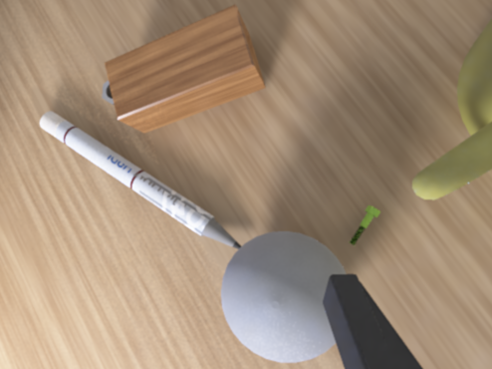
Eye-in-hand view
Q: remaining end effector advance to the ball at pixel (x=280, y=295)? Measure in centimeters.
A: around 1.6 cm
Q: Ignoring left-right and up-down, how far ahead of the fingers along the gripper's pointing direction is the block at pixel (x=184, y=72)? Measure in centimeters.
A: around 9.8 cm
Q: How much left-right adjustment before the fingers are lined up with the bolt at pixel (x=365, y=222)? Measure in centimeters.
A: 8.4 cm right
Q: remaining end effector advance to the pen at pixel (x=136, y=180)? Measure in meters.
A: around 0.092 m
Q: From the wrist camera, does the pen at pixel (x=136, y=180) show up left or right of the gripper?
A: left
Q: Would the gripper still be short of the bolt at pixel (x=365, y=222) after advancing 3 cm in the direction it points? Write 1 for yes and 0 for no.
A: 1
